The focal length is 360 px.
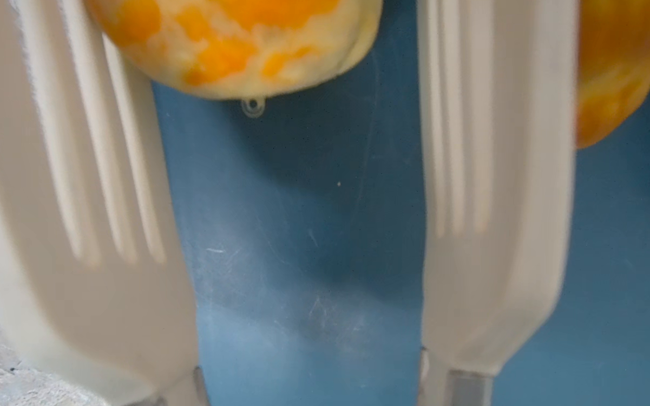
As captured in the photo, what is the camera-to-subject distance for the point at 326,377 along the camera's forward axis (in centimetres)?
13.3

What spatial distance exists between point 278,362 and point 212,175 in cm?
6.8

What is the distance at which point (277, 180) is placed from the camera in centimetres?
11.7

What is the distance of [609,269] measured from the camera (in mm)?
132

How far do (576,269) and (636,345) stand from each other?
44 millimetres

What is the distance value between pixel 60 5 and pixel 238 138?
0.187 ft

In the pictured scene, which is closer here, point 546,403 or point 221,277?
point 221,277

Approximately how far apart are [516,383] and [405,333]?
2.06 inches

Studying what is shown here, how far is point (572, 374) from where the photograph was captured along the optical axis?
14.1cm

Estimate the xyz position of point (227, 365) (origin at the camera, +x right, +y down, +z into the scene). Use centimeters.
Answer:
(-3.7, 5.7, 12.9)

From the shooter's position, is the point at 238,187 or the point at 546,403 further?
the point at 546,403

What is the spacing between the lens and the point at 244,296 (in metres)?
0.12

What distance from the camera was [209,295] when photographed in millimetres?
123

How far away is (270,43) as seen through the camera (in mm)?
69

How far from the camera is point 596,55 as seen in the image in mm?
85

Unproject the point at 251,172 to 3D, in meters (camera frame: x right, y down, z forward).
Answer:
(-0.023, -0.008, 0.116)

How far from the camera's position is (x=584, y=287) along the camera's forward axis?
133 mm

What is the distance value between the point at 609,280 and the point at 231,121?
14.2 cm

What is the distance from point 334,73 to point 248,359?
0.10 meters

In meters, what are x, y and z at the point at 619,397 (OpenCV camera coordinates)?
(0.122, 0.075, 0.145)
